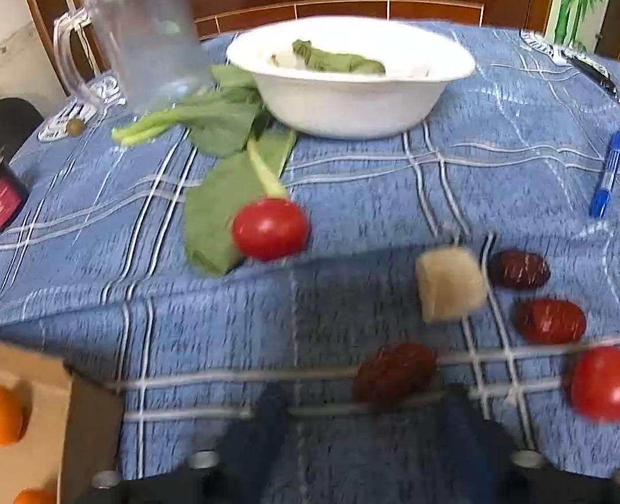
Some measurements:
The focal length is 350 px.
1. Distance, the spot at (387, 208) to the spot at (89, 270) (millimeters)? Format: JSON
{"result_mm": 164}
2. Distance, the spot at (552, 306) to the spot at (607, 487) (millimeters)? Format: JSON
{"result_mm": 80}
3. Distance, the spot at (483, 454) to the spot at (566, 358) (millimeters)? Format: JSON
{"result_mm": 78}
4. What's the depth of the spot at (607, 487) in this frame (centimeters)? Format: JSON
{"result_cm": 4.5}
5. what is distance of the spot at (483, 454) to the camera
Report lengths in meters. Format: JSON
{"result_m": 0.066}
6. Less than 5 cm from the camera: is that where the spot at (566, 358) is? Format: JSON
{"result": false}
